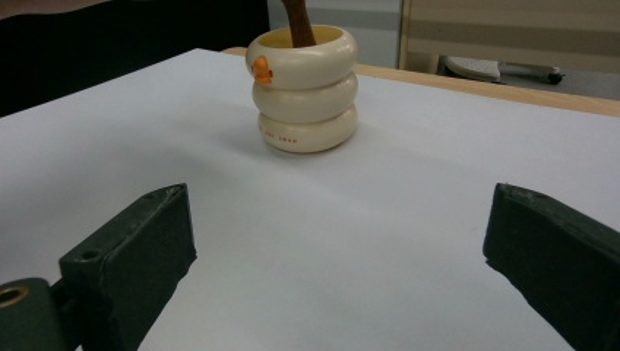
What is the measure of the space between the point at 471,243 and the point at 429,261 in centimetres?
3.4

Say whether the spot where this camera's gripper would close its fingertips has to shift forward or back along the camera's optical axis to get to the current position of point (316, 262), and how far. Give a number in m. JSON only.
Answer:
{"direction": "forward", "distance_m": 0.097}

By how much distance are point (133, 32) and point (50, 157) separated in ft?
3.342

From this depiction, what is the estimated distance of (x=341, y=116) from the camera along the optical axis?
303 mm

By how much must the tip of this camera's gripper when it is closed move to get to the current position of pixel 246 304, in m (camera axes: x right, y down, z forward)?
(-0.046, 0.071, 0.077)

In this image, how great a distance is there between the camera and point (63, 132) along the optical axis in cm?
39.4

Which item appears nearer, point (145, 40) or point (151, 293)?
point (151, 293)

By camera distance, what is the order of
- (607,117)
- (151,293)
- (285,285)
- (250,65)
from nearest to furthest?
(151,293), (285,285), (250,65), (607,117)

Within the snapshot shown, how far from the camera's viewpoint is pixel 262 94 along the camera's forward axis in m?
0.287

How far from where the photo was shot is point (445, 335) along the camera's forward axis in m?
0.166

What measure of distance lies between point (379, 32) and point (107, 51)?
1101mm

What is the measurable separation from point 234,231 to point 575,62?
1.410 metres

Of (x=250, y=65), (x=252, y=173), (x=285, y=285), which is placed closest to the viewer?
(x=285, y=285)

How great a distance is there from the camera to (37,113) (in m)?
0.448

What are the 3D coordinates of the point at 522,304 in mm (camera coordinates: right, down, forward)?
(119, 72, 175)

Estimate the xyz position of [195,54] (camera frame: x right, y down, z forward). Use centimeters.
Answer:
(-22.6, -23.8, 62.6)

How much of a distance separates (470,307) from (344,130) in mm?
186

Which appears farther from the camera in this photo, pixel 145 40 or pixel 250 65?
pixel 145 40

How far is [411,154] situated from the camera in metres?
0.298

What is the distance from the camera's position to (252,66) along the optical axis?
271mm

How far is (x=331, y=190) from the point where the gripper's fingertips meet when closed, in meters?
0.154

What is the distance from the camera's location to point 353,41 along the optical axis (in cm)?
28.1

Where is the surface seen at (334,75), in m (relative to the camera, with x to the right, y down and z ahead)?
(0.021, -0.085, 0.271)

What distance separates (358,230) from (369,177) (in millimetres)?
62

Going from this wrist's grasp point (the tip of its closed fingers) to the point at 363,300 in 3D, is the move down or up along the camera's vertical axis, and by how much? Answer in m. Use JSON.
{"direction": "down", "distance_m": 0.067}

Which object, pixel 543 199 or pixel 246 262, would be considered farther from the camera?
pixel 246 262

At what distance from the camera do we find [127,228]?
0.065m
